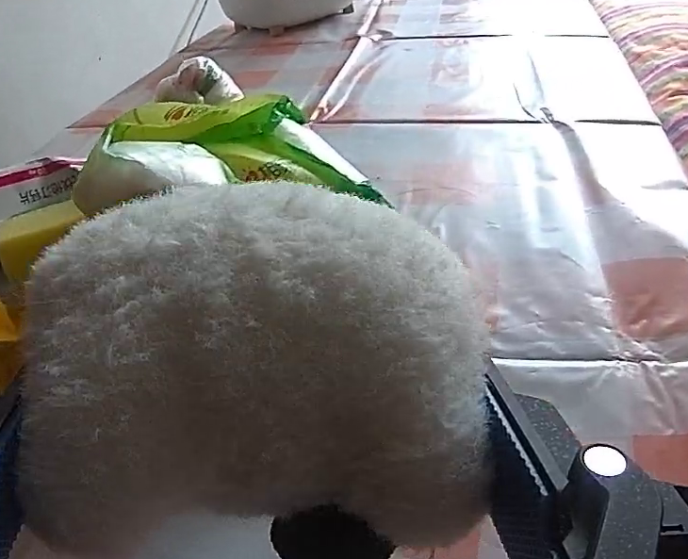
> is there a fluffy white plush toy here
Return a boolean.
True
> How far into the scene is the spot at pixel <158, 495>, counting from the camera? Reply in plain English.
The camera is separated from the spot at pixel <158, 495> by 8.3 cm.
